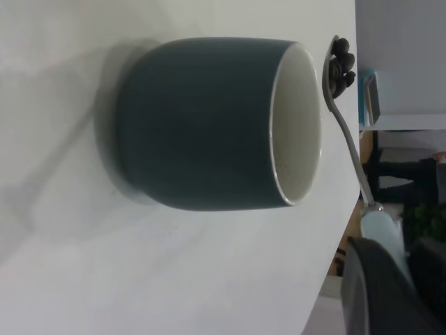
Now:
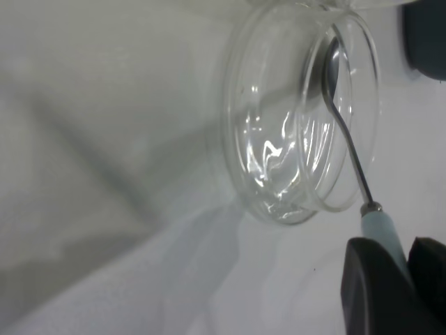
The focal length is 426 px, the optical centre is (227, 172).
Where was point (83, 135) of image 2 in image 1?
out of view
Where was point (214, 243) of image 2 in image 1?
out of view
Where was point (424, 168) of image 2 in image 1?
[210, 272]
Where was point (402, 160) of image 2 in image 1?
[156, 289]
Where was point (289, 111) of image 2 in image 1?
out of view
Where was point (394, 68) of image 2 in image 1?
[109, 201]
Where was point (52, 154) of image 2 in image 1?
out of view
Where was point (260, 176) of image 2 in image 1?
out of view
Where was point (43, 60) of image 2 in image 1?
out of view
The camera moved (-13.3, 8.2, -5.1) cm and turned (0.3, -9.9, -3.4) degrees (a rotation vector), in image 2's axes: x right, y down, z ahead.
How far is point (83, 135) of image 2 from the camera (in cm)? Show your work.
Same point in image 1: out of view, so can't triangulate
Depth ≈ 10.8 cm
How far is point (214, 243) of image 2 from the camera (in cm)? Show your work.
Same point in image 1: out of view, so can't triangulate
Depth ≈ 15.5 cm
